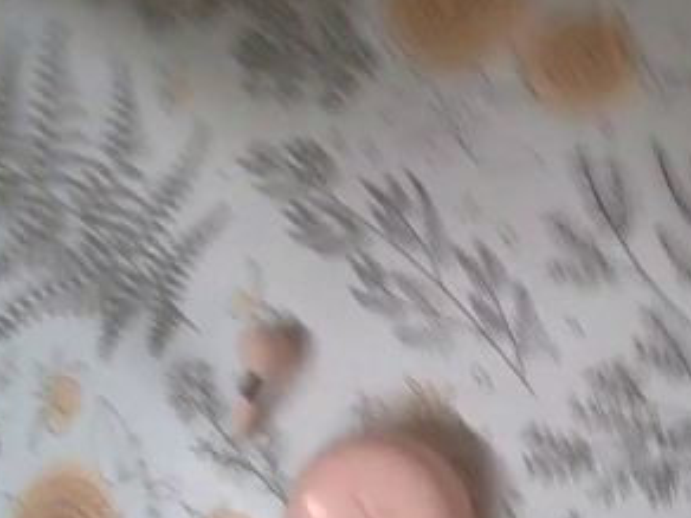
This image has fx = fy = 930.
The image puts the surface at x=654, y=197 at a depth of 220 millimeters.
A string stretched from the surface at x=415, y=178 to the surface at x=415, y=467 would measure 79 millimeters.
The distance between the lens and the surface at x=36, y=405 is 300 millimeters.
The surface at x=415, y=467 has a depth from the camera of 219 millimeters.
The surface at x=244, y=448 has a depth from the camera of 263 millimeters.
